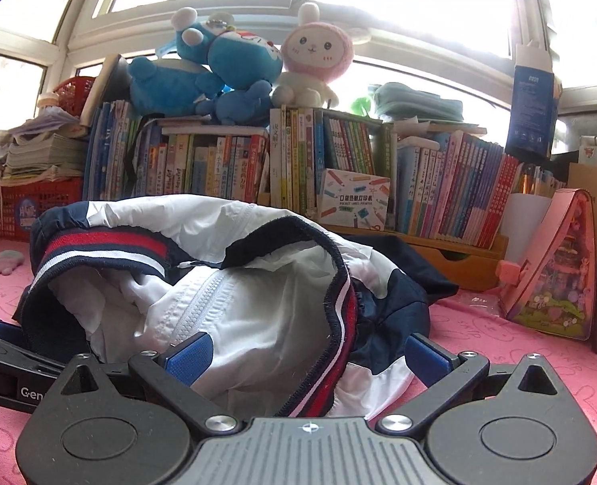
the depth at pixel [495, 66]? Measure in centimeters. 58.6
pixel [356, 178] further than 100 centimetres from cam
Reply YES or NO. NO
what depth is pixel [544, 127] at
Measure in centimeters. 44.1
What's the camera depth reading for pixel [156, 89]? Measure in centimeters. 46.6
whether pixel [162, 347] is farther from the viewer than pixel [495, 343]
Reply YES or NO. NO
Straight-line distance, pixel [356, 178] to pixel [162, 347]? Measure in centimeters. 41.3
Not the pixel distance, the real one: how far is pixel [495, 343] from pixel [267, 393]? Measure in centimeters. 31.6
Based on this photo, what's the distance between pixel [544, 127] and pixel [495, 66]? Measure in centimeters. 27.9
